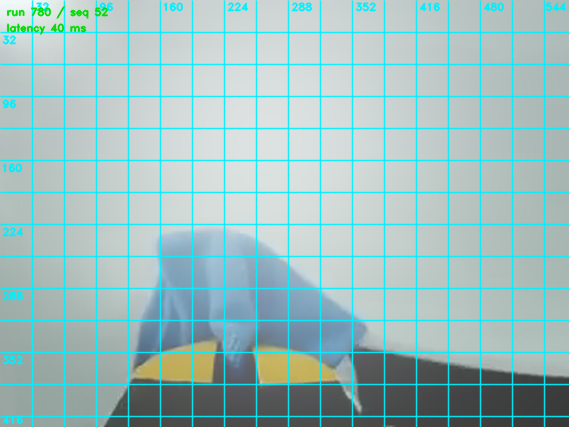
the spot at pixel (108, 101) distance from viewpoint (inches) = 7.7
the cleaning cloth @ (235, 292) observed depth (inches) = 4.6
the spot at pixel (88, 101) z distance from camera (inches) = 7.8
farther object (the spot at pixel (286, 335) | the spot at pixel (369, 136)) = spot at pixel (369, 136)
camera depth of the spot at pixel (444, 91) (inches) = 7.2
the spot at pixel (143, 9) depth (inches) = 9.4
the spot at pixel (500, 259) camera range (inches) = 5.7
